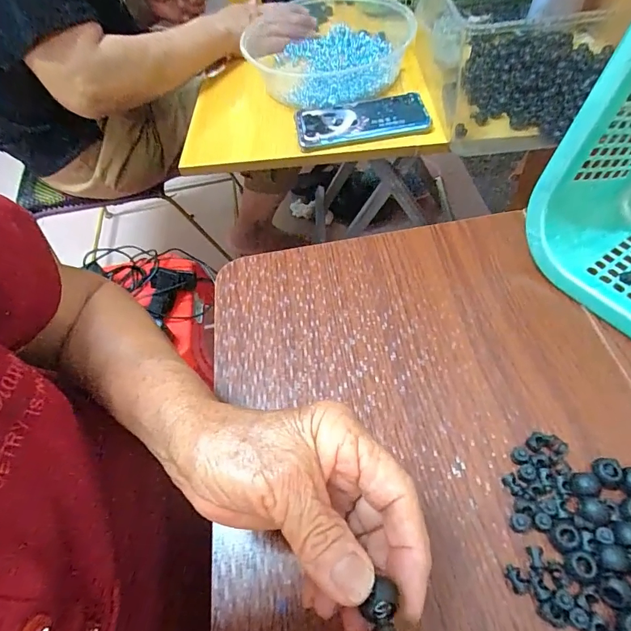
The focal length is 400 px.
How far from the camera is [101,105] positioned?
21.29 inches

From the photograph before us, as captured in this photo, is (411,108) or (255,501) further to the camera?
(411,108)

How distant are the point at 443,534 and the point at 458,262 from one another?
208 millimetres

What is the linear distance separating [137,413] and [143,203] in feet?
3.597

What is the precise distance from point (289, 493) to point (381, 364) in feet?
0.495

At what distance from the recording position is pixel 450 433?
0.269 m

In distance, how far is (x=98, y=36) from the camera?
513 mm

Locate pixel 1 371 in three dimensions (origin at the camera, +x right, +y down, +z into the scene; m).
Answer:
(-0.152, 0.027, 0.202)

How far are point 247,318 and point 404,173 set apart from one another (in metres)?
0.852

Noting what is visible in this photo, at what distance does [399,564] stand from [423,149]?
0.467 m

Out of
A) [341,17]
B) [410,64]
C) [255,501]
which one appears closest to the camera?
[255,501]

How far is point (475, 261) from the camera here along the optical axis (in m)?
0.341

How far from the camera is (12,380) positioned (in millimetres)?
206

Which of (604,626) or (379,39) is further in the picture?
(379,39)

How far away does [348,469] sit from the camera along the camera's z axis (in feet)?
0.584

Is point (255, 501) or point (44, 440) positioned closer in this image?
point (255, 501)

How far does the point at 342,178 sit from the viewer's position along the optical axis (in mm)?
1033

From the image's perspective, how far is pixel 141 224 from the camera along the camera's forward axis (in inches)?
54.52

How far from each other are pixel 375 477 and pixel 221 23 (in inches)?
27.85

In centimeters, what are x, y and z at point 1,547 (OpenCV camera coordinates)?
(-14.7, 10.9, 19.8)

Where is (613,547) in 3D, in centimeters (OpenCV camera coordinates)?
(15.9, 12.4, 21.5)

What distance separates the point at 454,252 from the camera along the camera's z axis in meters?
0.346

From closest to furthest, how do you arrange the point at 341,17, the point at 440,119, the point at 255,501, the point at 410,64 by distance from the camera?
the point at 255,501
the point at 440,119
the point at 410,64
the point at 341,17
